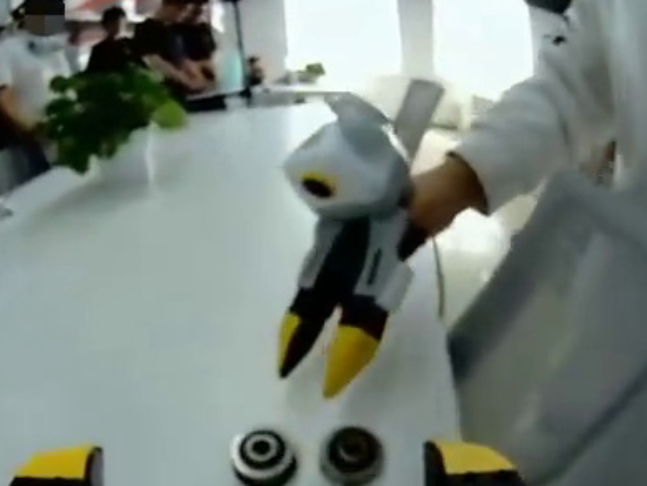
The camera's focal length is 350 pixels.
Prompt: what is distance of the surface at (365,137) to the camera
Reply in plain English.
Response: The depth is 0.222 m.

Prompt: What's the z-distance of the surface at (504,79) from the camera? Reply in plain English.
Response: About 4.367 m.

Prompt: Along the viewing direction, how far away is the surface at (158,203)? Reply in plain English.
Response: Close to 0.612 m.

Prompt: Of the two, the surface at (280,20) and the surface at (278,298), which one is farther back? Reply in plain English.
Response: Looks like the surface at (280,20).

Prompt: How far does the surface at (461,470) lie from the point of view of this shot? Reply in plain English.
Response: Its depth is about 0.083 m.

